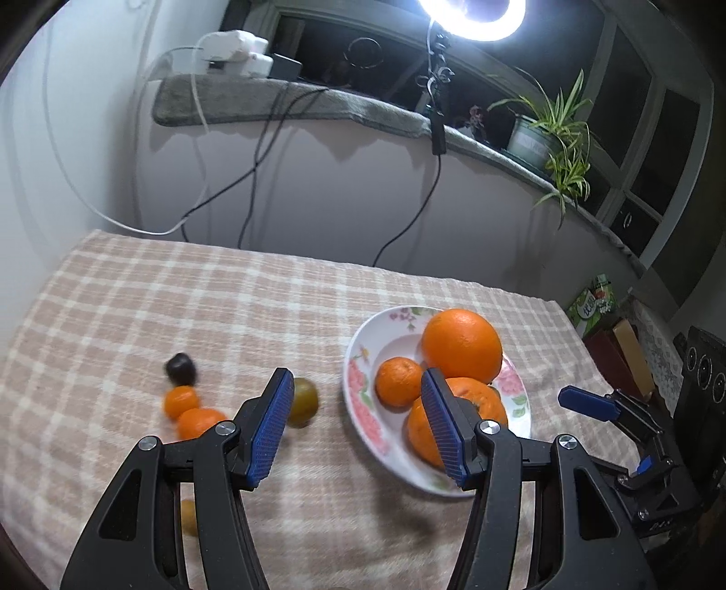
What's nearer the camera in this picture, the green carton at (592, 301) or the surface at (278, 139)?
The surface at (278, 139) sits closer.

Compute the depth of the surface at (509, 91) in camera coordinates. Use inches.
It's 34.0 inches away.

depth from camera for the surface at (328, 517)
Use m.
0.138 metres.

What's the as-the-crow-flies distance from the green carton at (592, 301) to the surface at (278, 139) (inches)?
Somewhere around 37.2 inches.

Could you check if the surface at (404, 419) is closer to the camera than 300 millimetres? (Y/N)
Y

